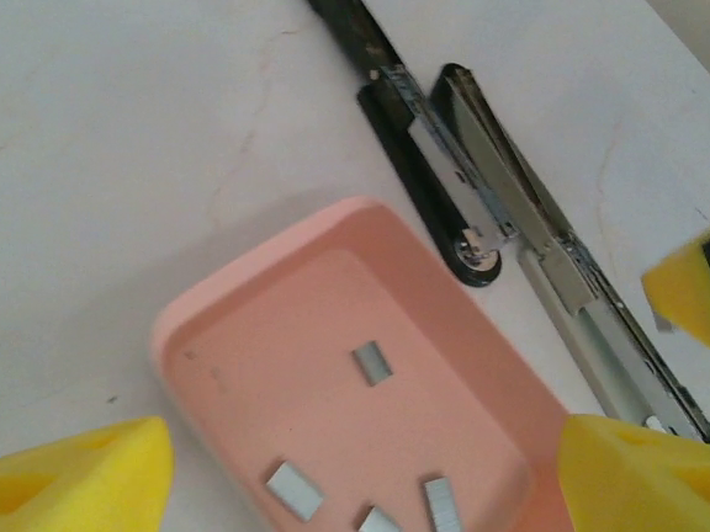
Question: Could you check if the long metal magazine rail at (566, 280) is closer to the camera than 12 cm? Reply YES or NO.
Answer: NO

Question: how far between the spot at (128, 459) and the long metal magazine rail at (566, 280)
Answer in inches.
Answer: approximately 10.5 in

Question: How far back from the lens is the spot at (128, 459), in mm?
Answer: approximately 80 mm

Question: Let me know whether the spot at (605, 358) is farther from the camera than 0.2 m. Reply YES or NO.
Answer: YES

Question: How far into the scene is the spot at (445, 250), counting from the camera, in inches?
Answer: approximately 11.3 in

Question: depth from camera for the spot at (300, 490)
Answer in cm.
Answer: approximately 20.7 cm

